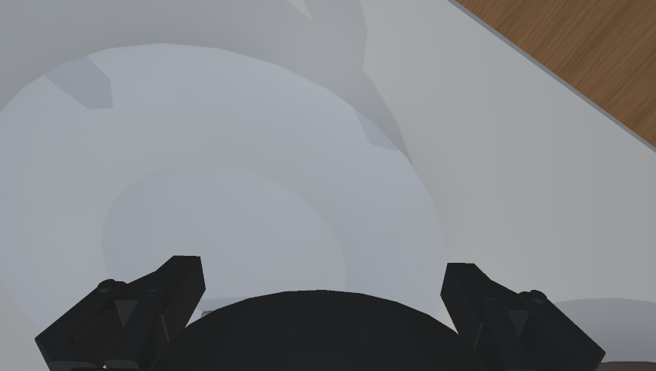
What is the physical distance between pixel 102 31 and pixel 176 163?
60 millimetres

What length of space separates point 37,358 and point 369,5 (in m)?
0.324

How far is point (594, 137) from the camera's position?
0.133m

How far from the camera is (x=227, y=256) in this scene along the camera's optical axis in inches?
6.54

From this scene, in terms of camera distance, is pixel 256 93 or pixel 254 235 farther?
pixel 254 235

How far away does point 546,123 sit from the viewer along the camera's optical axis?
0.131 m

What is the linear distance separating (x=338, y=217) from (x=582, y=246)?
0.133 m

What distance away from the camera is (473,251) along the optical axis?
16.3cm

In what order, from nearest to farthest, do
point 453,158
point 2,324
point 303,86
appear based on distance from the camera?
point 303,86, point 453,158, point 2,324

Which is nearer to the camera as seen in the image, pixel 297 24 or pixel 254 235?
pixel 297 24

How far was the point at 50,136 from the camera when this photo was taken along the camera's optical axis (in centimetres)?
12.9

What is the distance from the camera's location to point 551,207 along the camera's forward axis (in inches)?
5.89

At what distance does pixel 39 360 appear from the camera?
0.222 metres

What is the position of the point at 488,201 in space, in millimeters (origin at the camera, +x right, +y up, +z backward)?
(81, -8, -149)

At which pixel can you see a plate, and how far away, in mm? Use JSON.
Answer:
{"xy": [205, 185], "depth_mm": 147}

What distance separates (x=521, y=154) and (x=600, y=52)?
928mm

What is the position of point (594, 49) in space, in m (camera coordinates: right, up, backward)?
(0.680, 0.348, -0.756)

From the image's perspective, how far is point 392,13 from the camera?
11.5 cm
